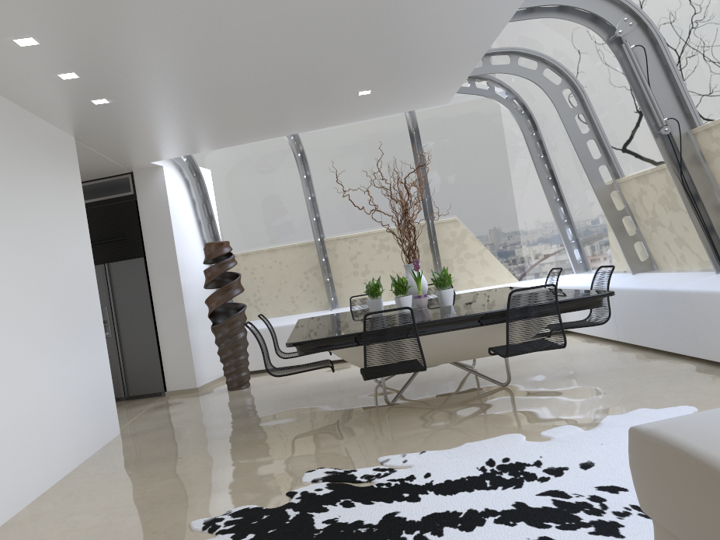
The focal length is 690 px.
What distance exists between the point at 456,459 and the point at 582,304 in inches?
70.2

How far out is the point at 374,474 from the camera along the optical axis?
13.2 feet

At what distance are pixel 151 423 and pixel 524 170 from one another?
5513 mm

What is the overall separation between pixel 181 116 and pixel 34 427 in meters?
3.12

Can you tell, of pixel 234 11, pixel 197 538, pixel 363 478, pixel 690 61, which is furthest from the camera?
pixel 690 61

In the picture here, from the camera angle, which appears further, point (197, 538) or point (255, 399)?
point (255, 399)

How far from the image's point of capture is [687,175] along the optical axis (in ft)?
18.8

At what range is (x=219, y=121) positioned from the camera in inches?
273

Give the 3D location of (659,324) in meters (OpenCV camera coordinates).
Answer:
(2.74, 0.50, 6.33)

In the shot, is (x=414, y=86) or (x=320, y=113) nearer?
(x=414, y=86)

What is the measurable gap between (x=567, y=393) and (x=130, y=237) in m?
5.88

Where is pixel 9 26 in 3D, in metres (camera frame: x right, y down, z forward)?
(-2.03, -1.41, 3.98)

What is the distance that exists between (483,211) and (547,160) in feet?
3.45

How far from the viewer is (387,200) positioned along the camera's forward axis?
937 centimetres

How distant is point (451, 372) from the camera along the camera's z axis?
7.24m

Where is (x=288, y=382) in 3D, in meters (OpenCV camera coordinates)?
(-0.86, 1.36, 8.32)

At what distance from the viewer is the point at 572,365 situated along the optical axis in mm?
6577

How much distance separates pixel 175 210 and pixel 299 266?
190cm

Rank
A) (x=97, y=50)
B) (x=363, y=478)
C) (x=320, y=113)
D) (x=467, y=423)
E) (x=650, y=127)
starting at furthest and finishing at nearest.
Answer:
(x=320, y=113) > (x=650, y=127) > (x=467, y=423) > (x=97, y=50) > (x=363, y=478)

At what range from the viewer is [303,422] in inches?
231

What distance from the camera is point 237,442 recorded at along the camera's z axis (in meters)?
5.47

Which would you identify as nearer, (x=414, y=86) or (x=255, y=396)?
(x=414, y=86)

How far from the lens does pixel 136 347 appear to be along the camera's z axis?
29.0ft
